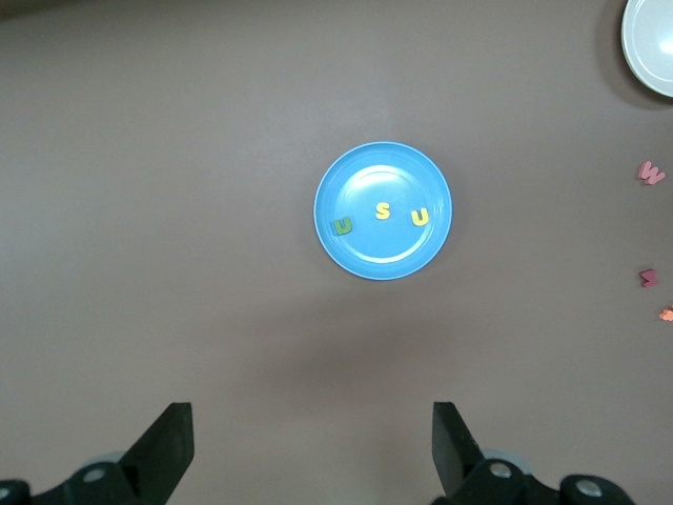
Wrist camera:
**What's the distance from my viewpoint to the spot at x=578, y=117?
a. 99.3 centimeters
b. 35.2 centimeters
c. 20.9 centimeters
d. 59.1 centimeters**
d.

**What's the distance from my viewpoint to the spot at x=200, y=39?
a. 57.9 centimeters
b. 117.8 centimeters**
a.

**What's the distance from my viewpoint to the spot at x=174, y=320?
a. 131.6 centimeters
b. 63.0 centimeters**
b.

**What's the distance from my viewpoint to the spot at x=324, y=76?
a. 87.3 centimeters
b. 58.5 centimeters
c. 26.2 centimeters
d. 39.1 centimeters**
b.

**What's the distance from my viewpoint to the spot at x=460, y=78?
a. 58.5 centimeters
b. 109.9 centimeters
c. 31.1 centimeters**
a.

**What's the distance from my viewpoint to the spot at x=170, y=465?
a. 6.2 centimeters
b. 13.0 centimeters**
b.

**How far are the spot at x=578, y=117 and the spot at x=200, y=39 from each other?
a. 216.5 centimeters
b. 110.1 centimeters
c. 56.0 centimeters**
c.

